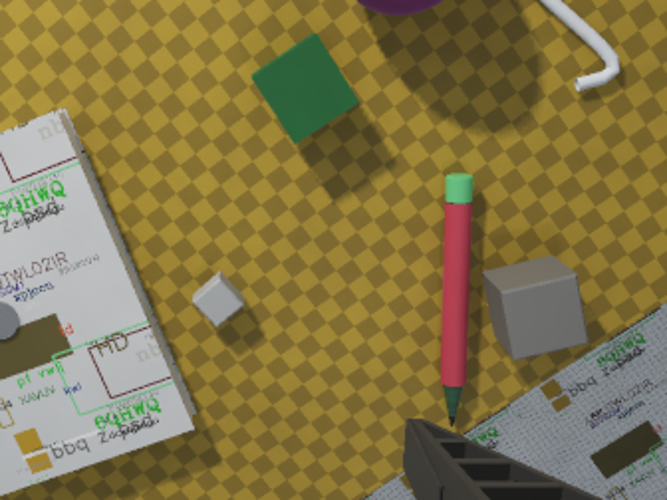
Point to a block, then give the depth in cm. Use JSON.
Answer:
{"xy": [304, 88], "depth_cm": 42.7}

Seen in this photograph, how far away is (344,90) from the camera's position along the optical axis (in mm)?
429

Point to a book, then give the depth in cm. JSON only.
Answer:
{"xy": [58, 282], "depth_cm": 44.7}

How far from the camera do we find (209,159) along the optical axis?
459 mm

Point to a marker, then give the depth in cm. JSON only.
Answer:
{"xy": [455, 288], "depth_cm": 47.7}

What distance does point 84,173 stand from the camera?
434 millimetres

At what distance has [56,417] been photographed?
466mm

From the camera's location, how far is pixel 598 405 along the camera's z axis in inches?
54.95
